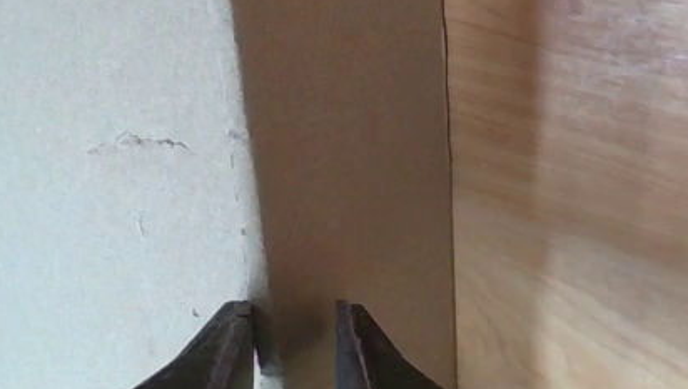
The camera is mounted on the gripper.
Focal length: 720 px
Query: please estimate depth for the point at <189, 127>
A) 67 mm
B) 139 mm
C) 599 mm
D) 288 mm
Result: B
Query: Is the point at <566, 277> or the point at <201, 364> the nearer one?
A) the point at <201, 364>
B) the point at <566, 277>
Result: A
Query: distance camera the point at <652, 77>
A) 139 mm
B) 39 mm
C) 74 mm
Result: A
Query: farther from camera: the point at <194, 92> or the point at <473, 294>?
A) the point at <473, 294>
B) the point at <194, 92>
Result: A
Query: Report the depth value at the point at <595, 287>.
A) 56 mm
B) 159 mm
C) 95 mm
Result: B
